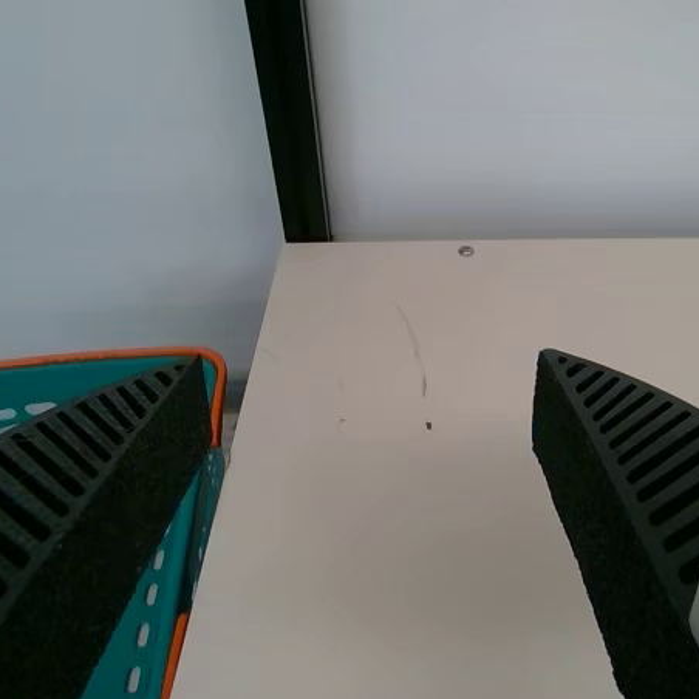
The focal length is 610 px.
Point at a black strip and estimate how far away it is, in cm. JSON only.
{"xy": [279, 34], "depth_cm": 44.6}
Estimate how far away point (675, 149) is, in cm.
55.8
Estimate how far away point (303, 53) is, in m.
0.46
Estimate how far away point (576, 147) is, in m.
0.56
